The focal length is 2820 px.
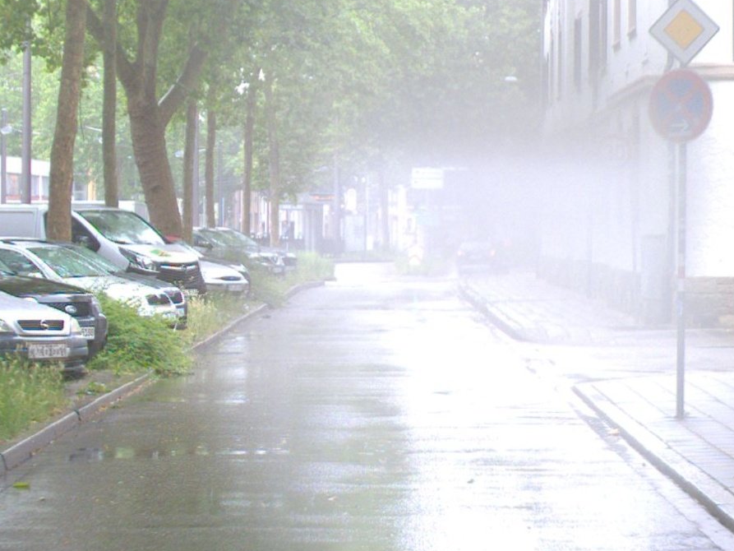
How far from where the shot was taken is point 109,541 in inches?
553

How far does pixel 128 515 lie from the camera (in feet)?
50.2

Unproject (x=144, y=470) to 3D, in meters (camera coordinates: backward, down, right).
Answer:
(-18.23, 1.25, -1.44)

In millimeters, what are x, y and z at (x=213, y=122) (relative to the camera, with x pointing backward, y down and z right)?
(-70130, -3797, -3818)

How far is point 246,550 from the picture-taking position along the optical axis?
44.6 ft

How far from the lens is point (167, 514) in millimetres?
15398

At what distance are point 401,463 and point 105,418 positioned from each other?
2.56m

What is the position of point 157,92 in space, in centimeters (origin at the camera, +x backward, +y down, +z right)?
(-6149, -396, -456)

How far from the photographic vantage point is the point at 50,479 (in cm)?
1756

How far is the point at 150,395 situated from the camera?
27084 millimetres

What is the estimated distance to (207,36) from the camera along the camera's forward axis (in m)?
62.9

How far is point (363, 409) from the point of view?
891 inches

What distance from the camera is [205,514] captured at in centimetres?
1545
